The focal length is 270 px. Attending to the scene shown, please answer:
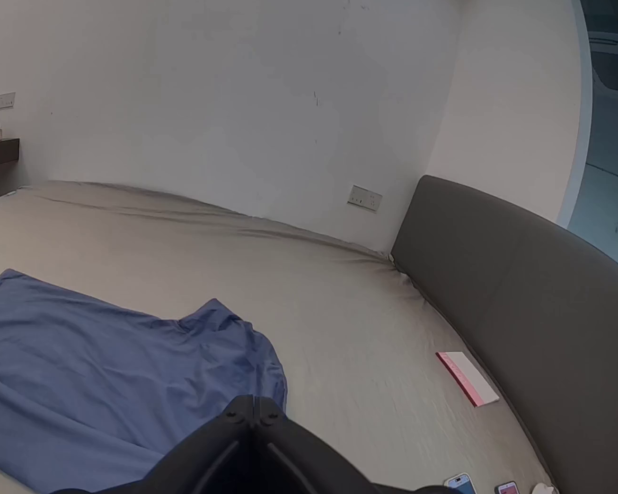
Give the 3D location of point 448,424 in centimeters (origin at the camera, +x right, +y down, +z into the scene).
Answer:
(32.2, 35.4, 44.9)

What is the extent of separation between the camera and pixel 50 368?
0.234m

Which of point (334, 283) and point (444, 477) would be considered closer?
point (444, 477)

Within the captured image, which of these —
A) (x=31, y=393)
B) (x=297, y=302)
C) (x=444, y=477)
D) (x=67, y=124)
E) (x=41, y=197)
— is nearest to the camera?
(x=31, y=393)

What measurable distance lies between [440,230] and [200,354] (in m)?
1.111

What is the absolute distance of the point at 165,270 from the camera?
0.606 m

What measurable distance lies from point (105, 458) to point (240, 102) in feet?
4.341

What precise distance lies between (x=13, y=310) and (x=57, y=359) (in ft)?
0.575

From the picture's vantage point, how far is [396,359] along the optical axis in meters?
0.610

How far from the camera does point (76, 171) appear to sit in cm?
103.4

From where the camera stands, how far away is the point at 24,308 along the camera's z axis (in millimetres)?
293

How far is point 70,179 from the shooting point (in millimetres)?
1036

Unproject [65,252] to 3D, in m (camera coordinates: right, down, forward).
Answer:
(-0.623, -0.010, 0.503)

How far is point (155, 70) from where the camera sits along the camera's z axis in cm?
97.4

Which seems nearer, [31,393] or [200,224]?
[31,393]

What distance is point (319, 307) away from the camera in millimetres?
716

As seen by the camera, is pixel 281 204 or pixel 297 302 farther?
pixel 281 204

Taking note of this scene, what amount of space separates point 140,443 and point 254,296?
0.447 m

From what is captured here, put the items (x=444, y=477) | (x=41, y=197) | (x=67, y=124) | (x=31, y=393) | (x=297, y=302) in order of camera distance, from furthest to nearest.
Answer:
(x=67, y=124)
(x=41, y=197)
(x=297, y=302)
(x=444, y=477)
(x=31, y=393)

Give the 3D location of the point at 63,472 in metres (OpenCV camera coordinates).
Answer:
(-0.256, 0.242, 0.129)

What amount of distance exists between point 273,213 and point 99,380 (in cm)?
114.4

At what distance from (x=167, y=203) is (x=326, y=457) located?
1.227 meters

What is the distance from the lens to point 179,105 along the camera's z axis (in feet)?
3.496
